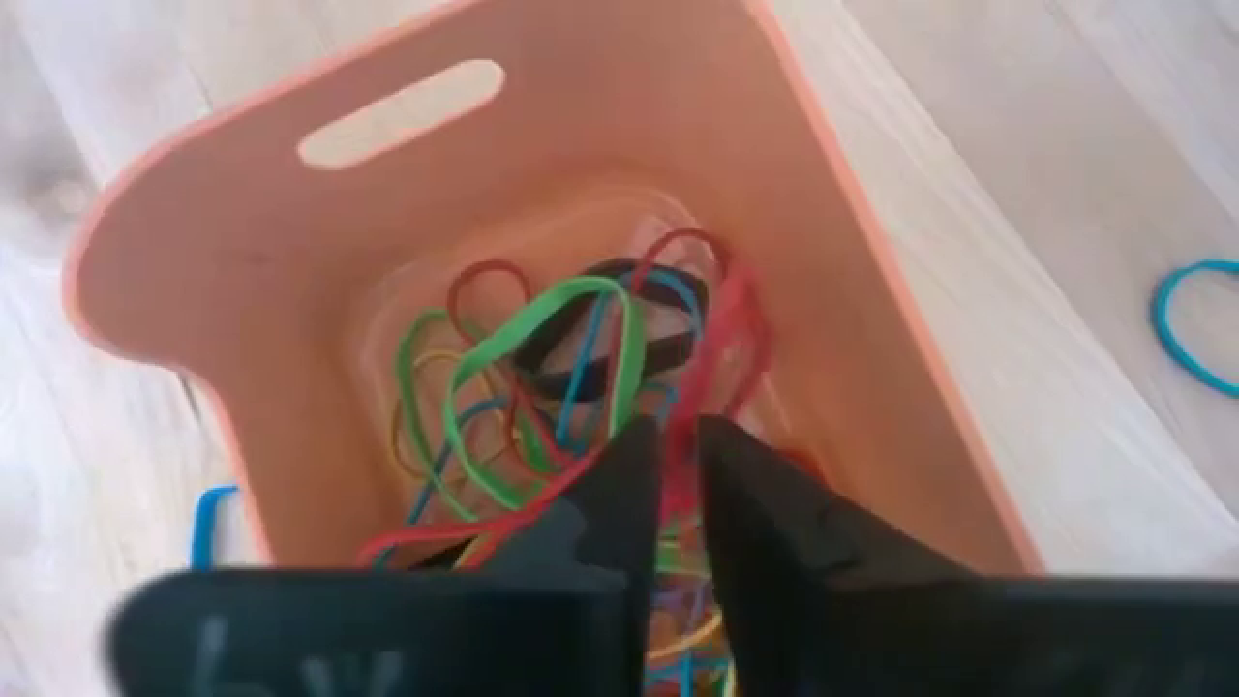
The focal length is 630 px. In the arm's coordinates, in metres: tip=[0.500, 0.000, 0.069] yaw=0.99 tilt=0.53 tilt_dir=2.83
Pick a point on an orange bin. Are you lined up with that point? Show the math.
Orange bin: pixel (260, 262)
Spot straight below the gripper: (693, 450)
Gap right in the picture: about -0.101 m
Gap up in the picture: about 0.045 m
Picture right, in the arm's axes = (cos(yaw), sin(yaw)) = (cos(0.99), sin(0.99)) = (0.549, 0.836)
Picture up, in the arm's axes = (-sin(yaw), cos(yaw)) = (-0.836, 0.549)
Move = gap right * picture right + gap up * picture up = -0.101 * (0.549, 0.836) + 0.045 * (-0.836, 0.549) = (-0.093, -0.060) m
Goal = tip + move = (0.500, 0.000) + (-0.093, -0.060) = (0.407, -0.060) m
Distance to move = sqrt((-0.093)^2 + (-0.060)^2) = 0.111 m
Lined up (within 0.02 m)? 0.111 >= 0.02, so no
